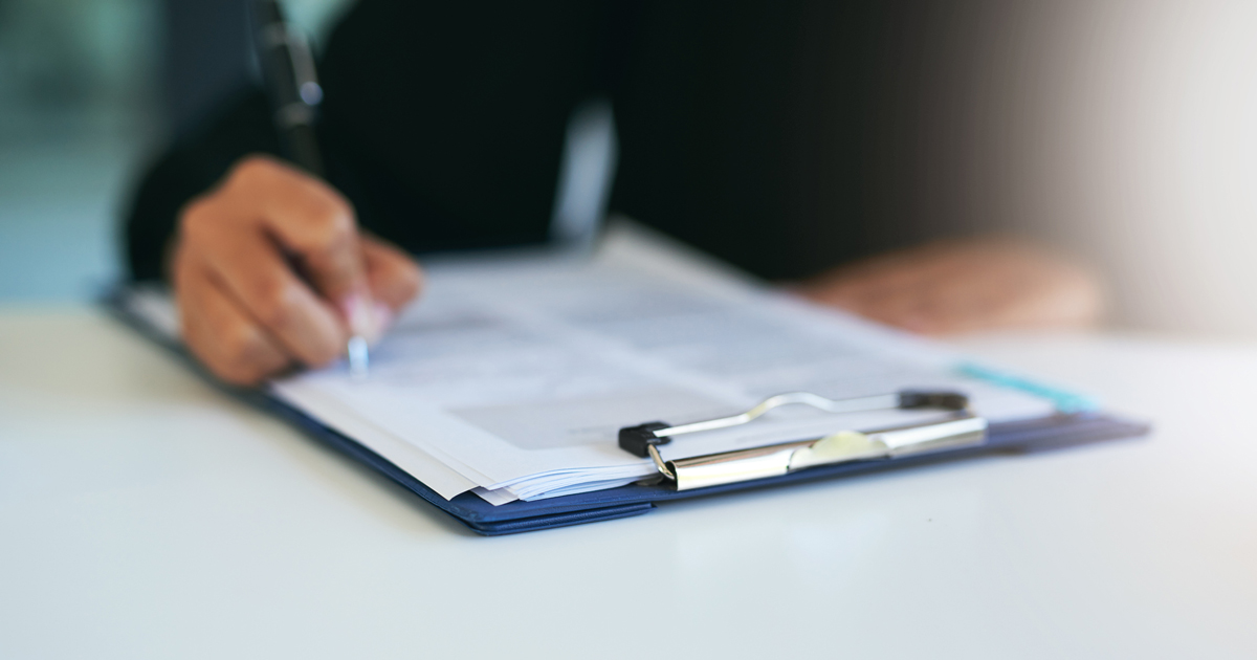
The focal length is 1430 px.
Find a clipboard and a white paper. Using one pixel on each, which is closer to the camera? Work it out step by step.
Clipboard: at (668, 489), depth ~ 39.5 cm
White paper: at (609, 370), depth ~ 49.6 cm
Depths: 39.5 < 49.6
Closer to the camera: clipboard
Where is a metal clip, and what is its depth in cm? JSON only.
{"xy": [809, 448], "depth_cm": 41.0}
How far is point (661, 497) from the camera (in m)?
0.392
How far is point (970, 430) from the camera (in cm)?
43.3
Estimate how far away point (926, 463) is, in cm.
44.1
